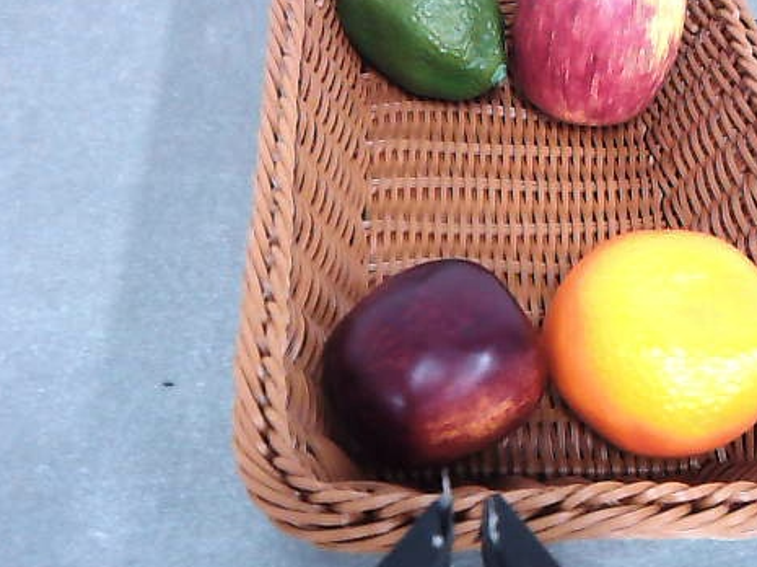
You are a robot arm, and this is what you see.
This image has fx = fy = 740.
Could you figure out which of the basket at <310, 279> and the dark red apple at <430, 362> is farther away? the basket
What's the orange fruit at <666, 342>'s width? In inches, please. about 2.9 inches
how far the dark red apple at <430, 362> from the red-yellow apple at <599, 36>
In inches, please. about 6.4 inches
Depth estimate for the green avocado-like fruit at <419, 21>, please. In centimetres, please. about 30.0 centimetres
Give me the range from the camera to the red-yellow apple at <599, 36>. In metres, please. about 0.289 metres
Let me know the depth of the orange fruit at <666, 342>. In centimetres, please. about 21.5 centimetres
